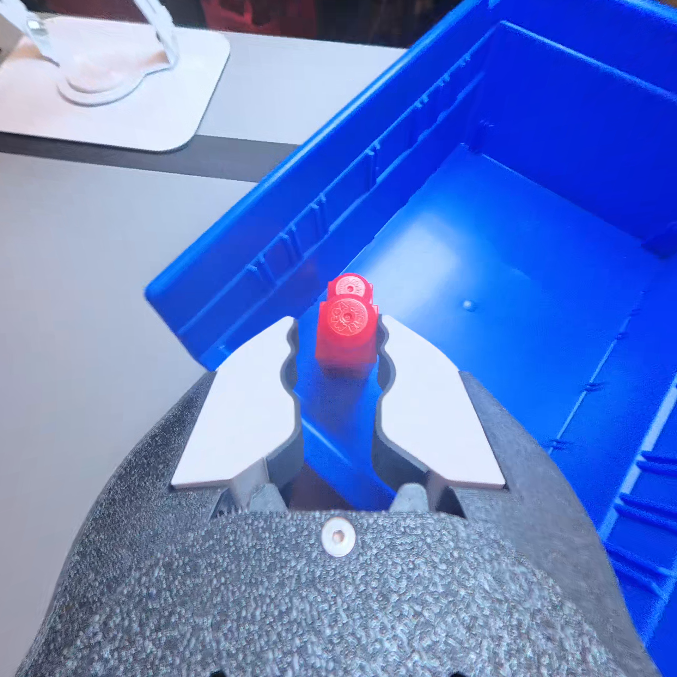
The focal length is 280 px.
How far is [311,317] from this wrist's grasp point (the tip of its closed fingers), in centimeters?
6.8

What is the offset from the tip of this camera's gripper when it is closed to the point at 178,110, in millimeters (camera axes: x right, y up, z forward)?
(-152, 209, 126)

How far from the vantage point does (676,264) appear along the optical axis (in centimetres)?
20.0

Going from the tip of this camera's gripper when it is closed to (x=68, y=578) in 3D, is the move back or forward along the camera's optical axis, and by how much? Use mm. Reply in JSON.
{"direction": "back", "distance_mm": 96}

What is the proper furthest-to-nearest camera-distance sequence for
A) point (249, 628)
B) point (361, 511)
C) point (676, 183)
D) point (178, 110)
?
point (178, 110)
point (676, 183)
point (361, 511)
point (249, 628)

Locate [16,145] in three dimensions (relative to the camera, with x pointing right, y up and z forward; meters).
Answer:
(-0.302, 0.180, 0.266)

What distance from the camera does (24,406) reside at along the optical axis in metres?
0.197

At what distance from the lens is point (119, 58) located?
0.283m

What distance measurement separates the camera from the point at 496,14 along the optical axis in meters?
0.176

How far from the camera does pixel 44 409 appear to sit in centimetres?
19.6

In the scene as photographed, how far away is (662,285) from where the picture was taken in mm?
198

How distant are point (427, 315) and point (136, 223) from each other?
0.251 meters

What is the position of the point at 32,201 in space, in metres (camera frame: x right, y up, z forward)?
(-0.266, 0.119, 0.247)

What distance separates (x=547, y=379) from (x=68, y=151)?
444 mm

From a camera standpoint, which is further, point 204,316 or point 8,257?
point 8,257

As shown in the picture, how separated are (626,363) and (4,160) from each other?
1.723ft

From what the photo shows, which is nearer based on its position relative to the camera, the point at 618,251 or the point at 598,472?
the point at 598,472

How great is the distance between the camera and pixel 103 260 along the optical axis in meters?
0.229

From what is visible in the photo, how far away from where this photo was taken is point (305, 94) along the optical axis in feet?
0.912

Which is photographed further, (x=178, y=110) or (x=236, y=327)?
(x=178, y=110)

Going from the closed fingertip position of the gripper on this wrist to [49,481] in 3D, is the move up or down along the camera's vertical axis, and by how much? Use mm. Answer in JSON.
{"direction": "down", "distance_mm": 100}

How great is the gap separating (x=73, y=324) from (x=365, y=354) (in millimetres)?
228

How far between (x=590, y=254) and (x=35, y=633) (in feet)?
1.428

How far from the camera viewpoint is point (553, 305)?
0.208m

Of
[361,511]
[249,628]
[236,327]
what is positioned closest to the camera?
[249,628]

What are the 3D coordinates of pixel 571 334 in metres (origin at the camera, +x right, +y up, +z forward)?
(0.165, 0.003, 0.201)

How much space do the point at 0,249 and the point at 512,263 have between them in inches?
16.20
